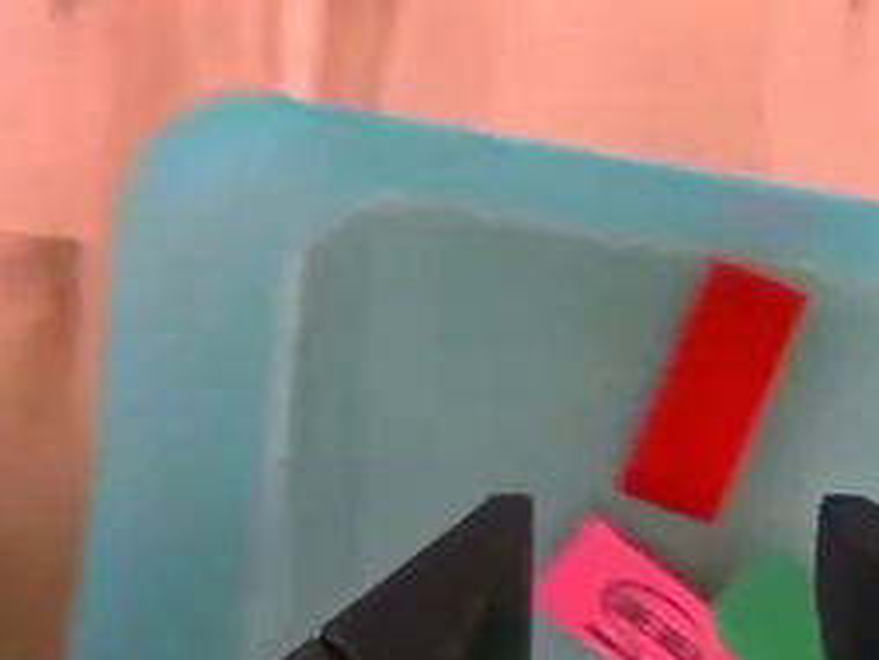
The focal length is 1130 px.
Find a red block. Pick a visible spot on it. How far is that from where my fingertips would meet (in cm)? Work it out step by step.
Where the fingertips would meet: pixel (696, 555), depth ≈ 11.0 cm
Red block: pixel (713, 390), depth ≈ 22.4 cm
Forward = object depth - fingertip depth = 22.4 - 11.0 = 11.4 cm
Right of the fingertips ≈ 1.4 cm
Down from the fingertips ≈ -1.3 cm
Total distance = sqrt(forward^2 + right^2 + down^2) = sqrt(11.4^2 + 1.4^2 + (-1.3)^2) = 11.6 cm
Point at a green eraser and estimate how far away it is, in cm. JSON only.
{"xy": [786, 644], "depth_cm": 22.2}
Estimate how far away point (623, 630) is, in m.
0.23
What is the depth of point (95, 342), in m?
0.23
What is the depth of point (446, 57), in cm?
23.1
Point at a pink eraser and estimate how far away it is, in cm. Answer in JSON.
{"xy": [641, 616], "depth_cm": 22.6}
